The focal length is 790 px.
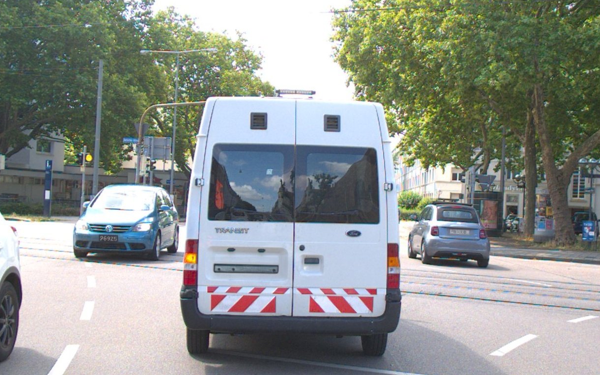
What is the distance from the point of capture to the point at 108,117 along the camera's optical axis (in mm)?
51480

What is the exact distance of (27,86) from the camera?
5148 centimetres

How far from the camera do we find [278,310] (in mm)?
6697

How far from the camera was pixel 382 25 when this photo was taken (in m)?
33.7

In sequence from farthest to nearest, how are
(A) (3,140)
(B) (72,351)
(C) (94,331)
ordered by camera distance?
(A) (3,140)
(C) (94,331)
(B) (72,351)

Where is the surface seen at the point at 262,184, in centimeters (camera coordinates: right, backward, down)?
(-43, -922, -3)

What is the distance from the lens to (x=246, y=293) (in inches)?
264

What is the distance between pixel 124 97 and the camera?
52.3 meters

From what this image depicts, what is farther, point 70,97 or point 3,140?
point 3,140

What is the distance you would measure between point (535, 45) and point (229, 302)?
1077 inches

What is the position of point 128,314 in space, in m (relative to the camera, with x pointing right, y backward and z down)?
(-2.09, -9.68, 1.47)

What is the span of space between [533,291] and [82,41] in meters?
41.8

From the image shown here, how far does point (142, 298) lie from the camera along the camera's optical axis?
434 inches

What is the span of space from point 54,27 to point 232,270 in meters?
45.6

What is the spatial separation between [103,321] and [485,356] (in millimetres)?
4351

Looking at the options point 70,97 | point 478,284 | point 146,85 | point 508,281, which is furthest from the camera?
point 146,85

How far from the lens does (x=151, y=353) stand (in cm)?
744

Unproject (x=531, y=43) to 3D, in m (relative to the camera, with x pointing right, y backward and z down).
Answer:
(8.92, -30.46, -5.31)

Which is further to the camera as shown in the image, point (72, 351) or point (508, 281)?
point (508, 281)

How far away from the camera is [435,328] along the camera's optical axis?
9.28 m

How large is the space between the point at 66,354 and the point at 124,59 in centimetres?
5051

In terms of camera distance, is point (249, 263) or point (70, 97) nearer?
point (249, 263)

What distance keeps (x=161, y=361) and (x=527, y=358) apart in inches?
139
